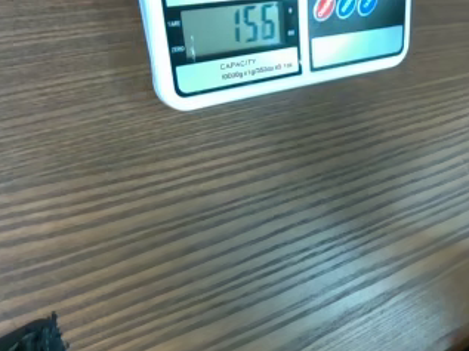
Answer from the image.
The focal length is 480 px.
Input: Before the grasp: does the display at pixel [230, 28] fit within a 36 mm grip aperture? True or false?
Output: true
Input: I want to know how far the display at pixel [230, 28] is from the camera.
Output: It's 21.3 cm away.
